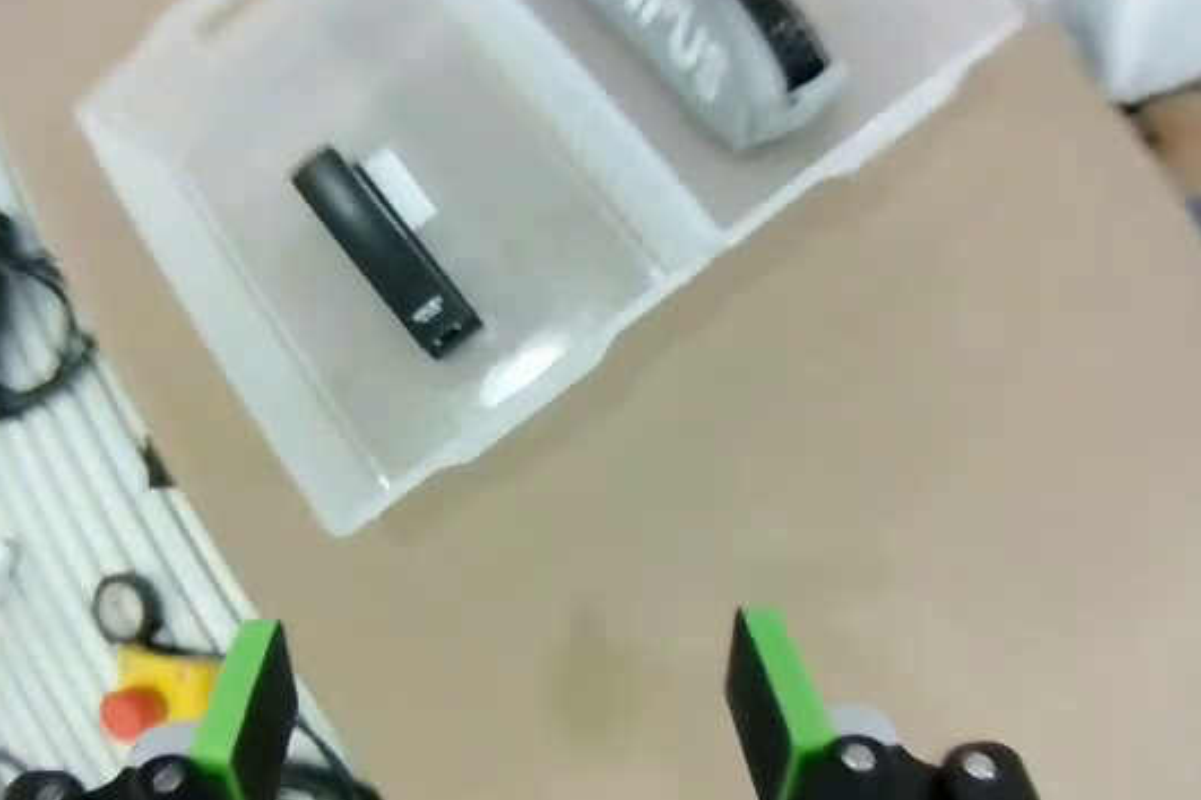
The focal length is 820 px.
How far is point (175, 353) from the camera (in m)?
0.47
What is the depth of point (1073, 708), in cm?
35.8
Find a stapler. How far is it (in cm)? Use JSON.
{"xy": [383, 247], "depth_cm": 39.3}
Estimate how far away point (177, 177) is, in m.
0.47
